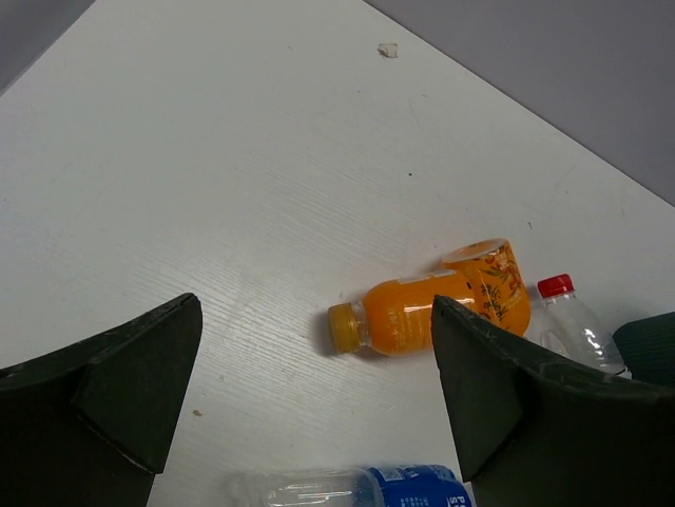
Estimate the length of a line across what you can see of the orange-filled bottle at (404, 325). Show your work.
True size ≈ 5.9 cm
Edges: (396, 280), (410, 352)
Size in pixels = √((410 − 396)² + (352 − 280)²) = 73 px
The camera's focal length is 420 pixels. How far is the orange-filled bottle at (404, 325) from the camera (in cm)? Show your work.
Distance = focal length × true size / size in pixels = 420 × 5.9 / 73 = 33.9 cm
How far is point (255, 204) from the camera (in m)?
0.376
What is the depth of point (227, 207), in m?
0.367
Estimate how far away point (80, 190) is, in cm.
33.0
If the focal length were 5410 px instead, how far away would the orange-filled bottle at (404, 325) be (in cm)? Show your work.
Distance = focal length × true size / size in pixels = 5410 × 5.9 / 73 = 437.2 cm
